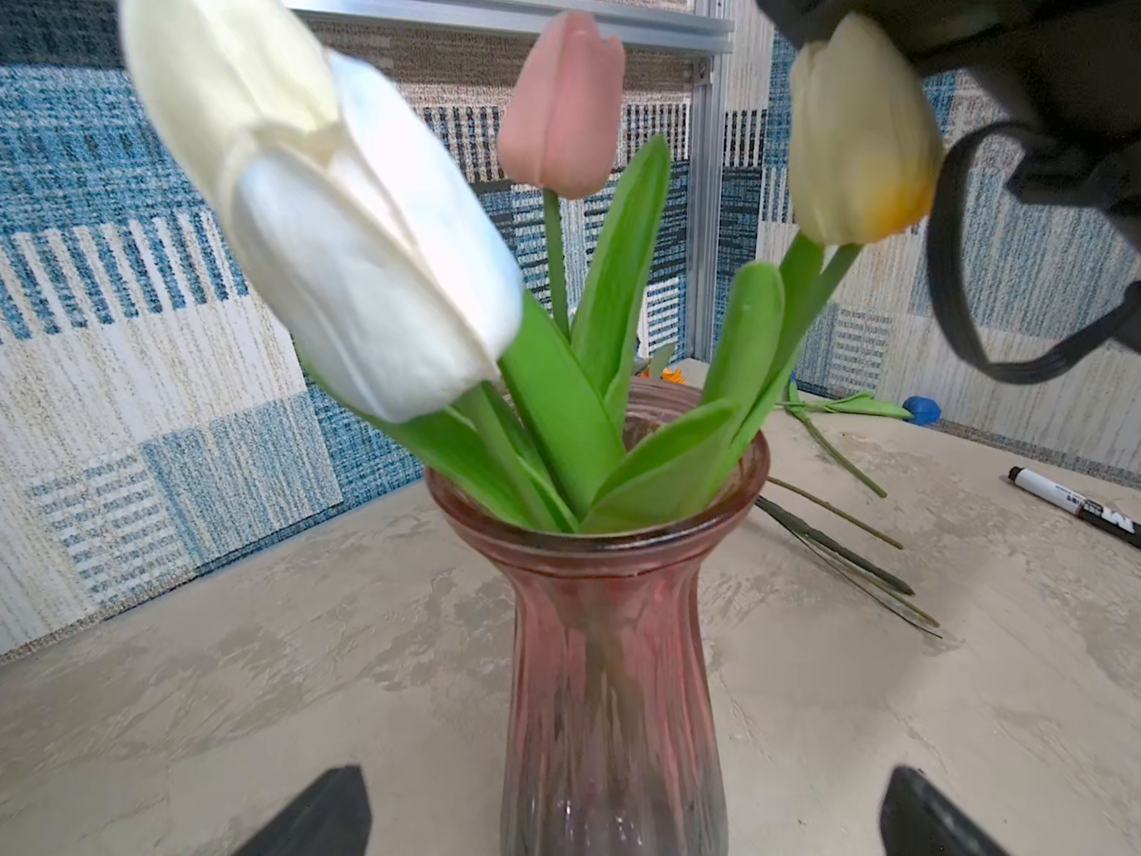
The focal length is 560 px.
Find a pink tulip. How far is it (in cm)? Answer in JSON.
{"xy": [564, 106], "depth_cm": 15.4}
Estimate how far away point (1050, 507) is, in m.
0.510
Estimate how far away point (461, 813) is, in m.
0.291
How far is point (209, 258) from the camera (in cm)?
41.9
